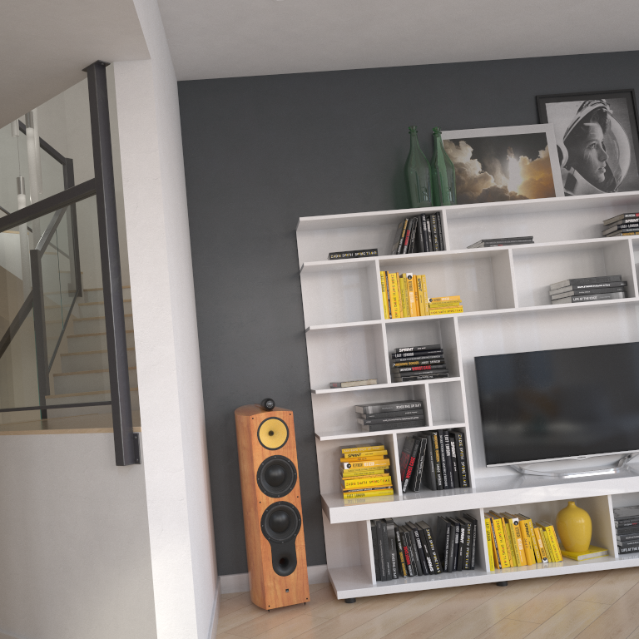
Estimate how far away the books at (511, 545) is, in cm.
399.5
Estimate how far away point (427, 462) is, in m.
4.120
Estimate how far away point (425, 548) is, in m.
3.960
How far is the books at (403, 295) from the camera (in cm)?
418.2
